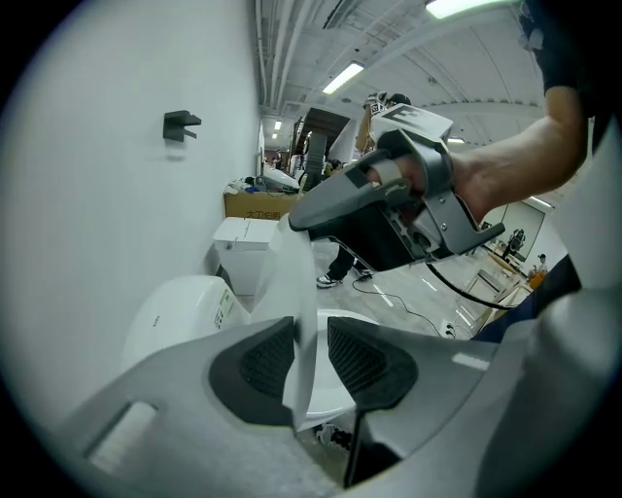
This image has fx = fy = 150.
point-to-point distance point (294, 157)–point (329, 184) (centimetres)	524.1
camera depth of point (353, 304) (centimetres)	113.3
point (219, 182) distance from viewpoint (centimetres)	108.7
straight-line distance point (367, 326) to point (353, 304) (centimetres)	118.8
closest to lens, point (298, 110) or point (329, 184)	point (329, 184)
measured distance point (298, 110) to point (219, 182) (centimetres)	394.4
